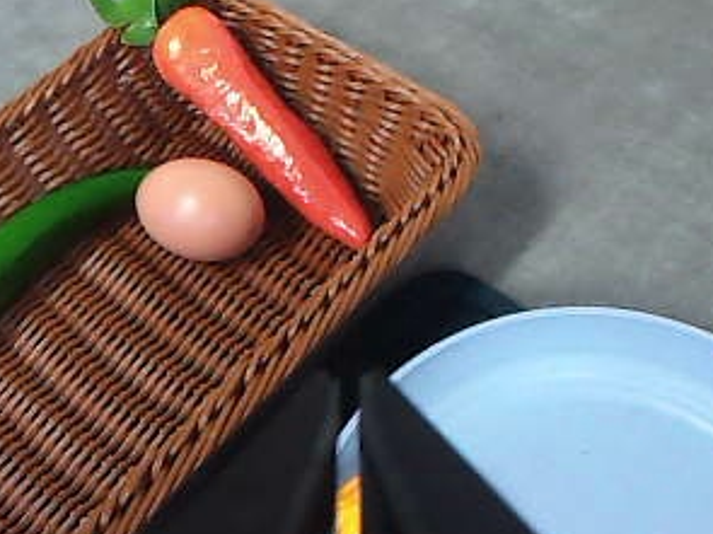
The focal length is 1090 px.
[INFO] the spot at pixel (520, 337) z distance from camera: 42.8 centimeters
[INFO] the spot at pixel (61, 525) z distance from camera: 43.0 centimeters
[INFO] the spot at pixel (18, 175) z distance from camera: 48.9 centimeters
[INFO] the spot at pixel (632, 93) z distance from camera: 53.3 centimeters
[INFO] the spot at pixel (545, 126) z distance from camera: 52.8 centimeters
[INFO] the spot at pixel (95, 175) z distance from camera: 50.2 centimeters
